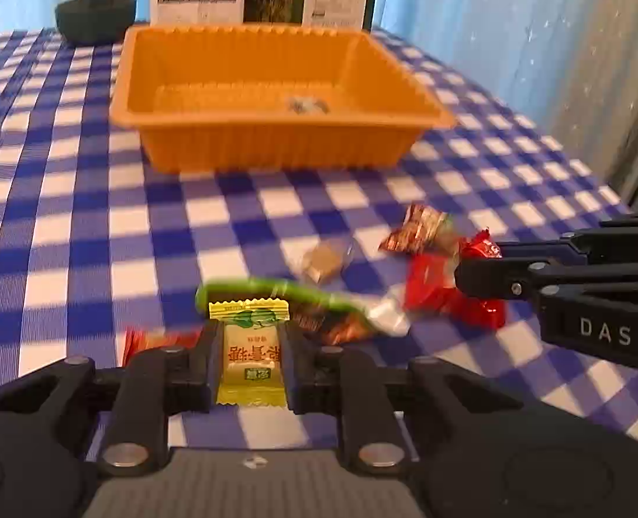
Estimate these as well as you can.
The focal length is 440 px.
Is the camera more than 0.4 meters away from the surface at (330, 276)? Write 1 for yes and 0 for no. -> 0
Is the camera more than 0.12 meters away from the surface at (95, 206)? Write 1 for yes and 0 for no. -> 1
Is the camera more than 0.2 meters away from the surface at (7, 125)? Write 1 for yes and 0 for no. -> 1
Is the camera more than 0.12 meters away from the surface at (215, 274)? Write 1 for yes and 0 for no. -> 1
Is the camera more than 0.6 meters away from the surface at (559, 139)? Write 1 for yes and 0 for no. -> 1
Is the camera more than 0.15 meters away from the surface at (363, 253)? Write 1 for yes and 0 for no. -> 1
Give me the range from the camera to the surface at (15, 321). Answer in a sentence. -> I'd estimate 0.208 meters.
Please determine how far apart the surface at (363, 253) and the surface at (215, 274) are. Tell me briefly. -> roughly 0.103 meters
